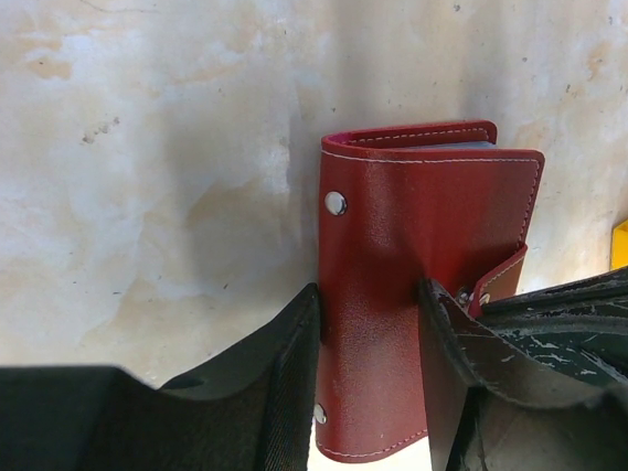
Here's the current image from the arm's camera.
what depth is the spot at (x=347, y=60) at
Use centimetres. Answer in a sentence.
In camera coordinates, the spot at (x=347, y=60) has a depth of 13.2 cm.
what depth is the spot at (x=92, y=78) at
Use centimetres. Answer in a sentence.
In camera coordinates, the spot at (x=92, y=78) has a depth of 10.9 cm.
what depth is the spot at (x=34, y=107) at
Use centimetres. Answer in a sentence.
In camera coordinates, the spot at (x=34, y=107) has a depth of 10.7 cm.
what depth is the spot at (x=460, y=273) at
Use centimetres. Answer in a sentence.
In camera coordinates, the spot at (x=460, y=273) has a depth of 15.4 cm.
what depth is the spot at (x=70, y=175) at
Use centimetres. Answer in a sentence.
In camera coordinates, the spot at (x=70, y=175) has a depth of 11.4 cm.
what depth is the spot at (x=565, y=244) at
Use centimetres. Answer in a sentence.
In camera coordinates, the spot at (x=565, y=244) has a depth of 20.6 cm.
